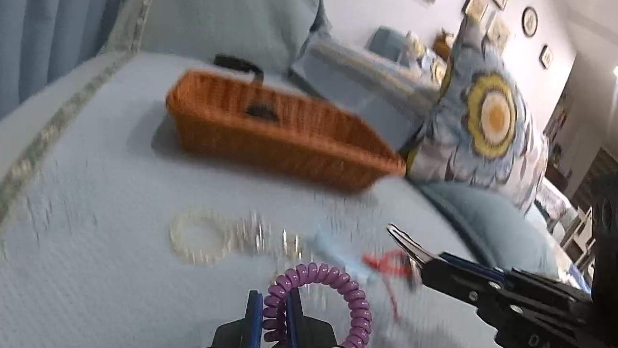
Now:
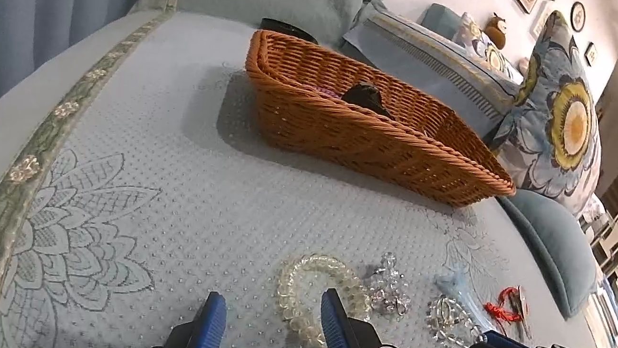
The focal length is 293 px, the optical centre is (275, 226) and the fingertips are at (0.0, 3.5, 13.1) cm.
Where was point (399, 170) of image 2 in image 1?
[289, 164]
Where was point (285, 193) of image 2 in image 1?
[192, 183]
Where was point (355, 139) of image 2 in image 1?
[250, 144]
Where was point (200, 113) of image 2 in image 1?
[141, 134]
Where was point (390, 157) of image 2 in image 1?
[279, 155]
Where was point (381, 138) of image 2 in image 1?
[270, 142]
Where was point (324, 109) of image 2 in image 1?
[222, 125]
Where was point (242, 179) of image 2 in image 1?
[162, 176]
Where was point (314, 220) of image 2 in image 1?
[209, 199]
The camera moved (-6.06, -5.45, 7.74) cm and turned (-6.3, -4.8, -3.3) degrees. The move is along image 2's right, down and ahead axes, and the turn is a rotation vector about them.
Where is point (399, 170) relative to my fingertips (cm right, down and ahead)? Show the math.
Match in image 1: (289, 164)
Lens distortion: too large to triangulate
Depth by eye ≈ 23.2 cm
Right of the camera ≈ 10.6 cm
Down from the camera ≈ -4.9 cm
From the fingertips = (right, down, depth) - fingertips = (10.6, -4.9, 23.2) - (0.0, 3.5, 13.1) = (10.6, -8.4, 10.1) cm
If I closed now, would that point be between the fingertips? no
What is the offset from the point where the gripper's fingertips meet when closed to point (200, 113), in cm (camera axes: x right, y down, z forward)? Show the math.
Match in image 1: (141, 134)
Lens distortion: too large to triangulate
Depth by eye ≈ 23.0 cm
Right of the camera ≈ -6.3 cm
Down from the camera ≈ -9.6 cm
From the fingertips = (right, down, depth) - fingertips = (-6.3, -9.6, 23.0) - (0.0, 3.5, 13.1) = (-6.3, -13.1, 9.9) cm
If I closed now, would that point be between the fingertips? no
